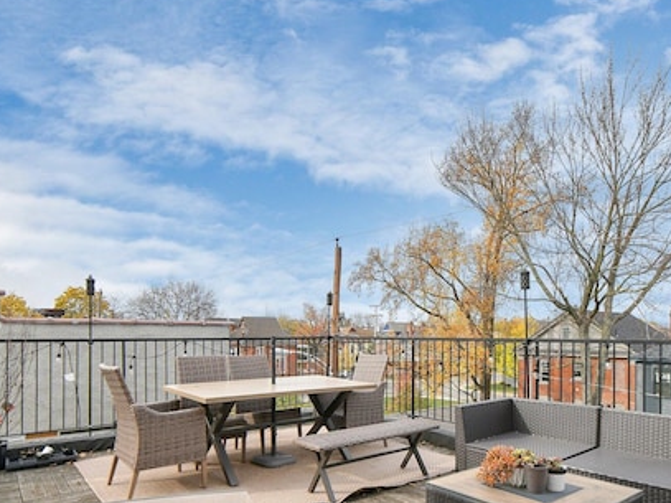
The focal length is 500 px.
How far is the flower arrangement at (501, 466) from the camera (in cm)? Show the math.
Opposite edges: (478, 466), (520, 466)
Real size ≈ 21.6 cm
Size in pixels = 520 - 478 = 42 px
Distance from the camera = focal length · real size / size in pixels = 500 · 21.6 / 42 = 257.1 cm
